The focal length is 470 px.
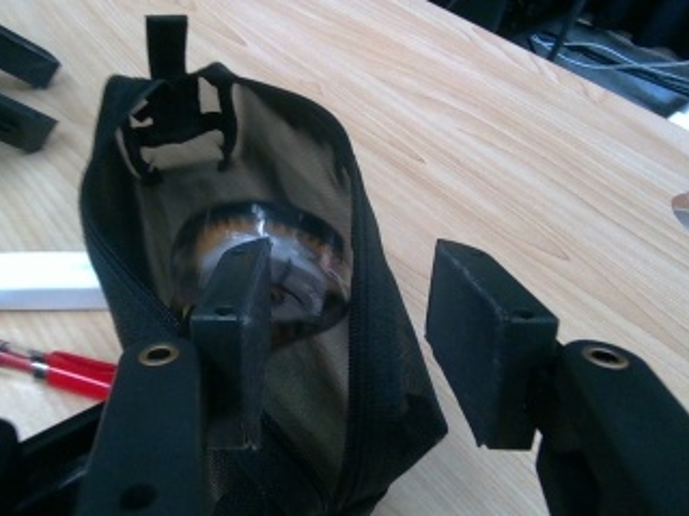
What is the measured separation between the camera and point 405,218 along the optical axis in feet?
0.851

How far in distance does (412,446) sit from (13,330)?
0.577 ft

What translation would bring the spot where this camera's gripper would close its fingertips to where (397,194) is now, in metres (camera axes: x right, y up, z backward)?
(0.030, 0.043, -0.159)

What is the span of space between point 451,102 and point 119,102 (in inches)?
9.27

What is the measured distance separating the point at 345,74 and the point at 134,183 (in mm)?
191

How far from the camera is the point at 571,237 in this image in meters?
0.269

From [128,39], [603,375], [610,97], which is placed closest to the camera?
[603,375]

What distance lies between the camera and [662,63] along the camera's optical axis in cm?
172.2

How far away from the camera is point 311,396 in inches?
7.09

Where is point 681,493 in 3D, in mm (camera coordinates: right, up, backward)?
(34, -24, -50)

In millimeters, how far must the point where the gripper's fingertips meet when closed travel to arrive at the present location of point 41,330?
149

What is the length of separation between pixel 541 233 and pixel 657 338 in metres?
0.074

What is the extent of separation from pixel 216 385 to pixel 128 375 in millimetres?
15

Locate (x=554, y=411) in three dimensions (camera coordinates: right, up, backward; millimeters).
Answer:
(32, -23, -74)

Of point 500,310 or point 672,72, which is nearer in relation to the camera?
point 500,310

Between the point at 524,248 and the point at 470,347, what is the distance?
0.187 metres

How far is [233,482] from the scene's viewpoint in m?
0.087

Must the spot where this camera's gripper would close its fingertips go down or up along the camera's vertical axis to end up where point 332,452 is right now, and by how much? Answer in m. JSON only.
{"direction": "down", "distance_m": 0.063}

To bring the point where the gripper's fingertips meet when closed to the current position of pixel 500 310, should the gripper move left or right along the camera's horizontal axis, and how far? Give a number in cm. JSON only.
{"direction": "right", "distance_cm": 2.6}

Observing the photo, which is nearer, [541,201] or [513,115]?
[541,201]

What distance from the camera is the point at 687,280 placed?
259 millimetres

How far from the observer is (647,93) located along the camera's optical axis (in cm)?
165.3

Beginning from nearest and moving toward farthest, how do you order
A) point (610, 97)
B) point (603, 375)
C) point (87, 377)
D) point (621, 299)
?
point (603, 375) → point (87, 377) → point (621, 299) → point (610, 97)

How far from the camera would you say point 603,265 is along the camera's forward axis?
0.845 feet

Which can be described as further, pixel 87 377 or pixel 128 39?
pixel 128 39

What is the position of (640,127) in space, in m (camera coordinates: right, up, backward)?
(0.211, 0.093, -0.352)

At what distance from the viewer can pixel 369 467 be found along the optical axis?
0.096 meters
